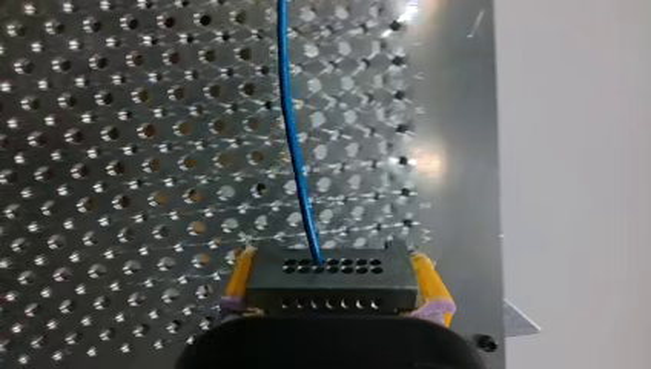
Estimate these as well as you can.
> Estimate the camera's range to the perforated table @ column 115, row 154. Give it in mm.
About 269mm from the camera.
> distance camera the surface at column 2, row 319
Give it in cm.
It's roughly 27.5cm from the lens.
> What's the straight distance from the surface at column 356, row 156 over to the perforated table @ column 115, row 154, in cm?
I'd say 14.1cm.
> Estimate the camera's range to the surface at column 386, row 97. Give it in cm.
28.0cm, roughly.
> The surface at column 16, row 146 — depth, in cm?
I'd estimate 26.2cm.
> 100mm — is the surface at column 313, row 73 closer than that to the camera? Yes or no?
no
